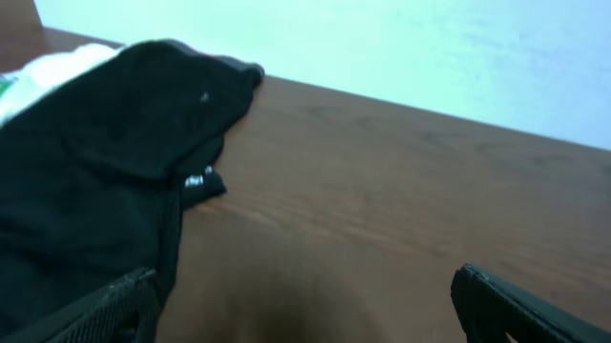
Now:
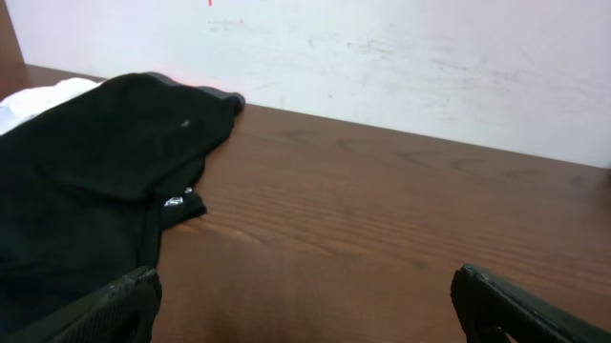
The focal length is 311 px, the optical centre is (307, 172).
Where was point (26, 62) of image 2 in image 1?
[43, 24]
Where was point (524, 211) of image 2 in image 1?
[547, 201]
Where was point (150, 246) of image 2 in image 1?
[172, 226]
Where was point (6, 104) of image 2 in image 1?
[27, 73]
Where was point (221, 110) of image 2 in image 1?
[239, 82]
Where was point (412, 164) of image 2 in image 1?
[434, 146]
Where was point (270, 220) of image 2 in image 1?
[288, 202]
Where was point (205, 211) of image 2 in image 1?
[225, 191]
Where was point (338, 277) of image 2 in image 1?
[354, 264]
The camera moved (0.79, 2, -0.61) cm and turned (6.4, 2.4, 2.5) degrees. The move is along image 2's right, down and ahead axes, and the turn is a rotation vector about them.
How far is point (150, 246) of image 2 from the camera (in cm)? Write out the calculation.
In image 1: (172, 226)
Lens distortion: small
Without the rotation = (172, 226) rotated by (-6.4, -2.4, -2.5) degrees = (156, 271)
Shift in y = 271 - 246 = 25 px
Pixels from centre = 271 - 172 = 99 px
Depth = (focal length × move down - pixels from centre × move ahead) / shift = (311 × 2 - 99 × (-0.61)) / 25 = (622 - (-60.39)) / 25 = 682.39 / 25 = 27.3 cm
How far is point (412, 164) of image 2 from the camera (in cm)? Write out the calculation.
In image 1: (434, 146)
Lens distortion: small
Without the rotation = (434, 146) rotated by (-6.4, -2.4, -2.5) degrees = (418, 176)
Shift in y = 176 - 164 = 12 px
Pixels from centre = 176 - 172 = 4 px
Depth = (focal length × move down - pixels from centre × move ahead) / shift = (311 × 2 - 4 × (-0.61)) / 12 = (622 - (-2.44)) / 12 = 624.44 / 12 = 52.0 cm
